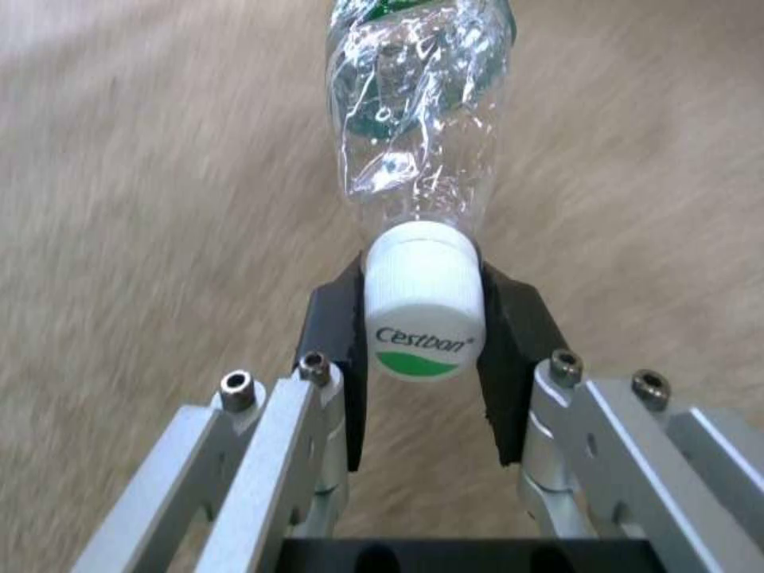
Any idea how wide the white cap at (422, 295) is? A rough figure will do.
Answer:
3 centimeters
how far away is the white cap at (422, 295) from the camera in this shot
A rough figure will do.
Answer:
10 centimeters
Any idea how far the crinkled plastic liner at (415, 68) is from the white cap at (422, 295)? A rough figure will do.
Answer:
6 centimeters
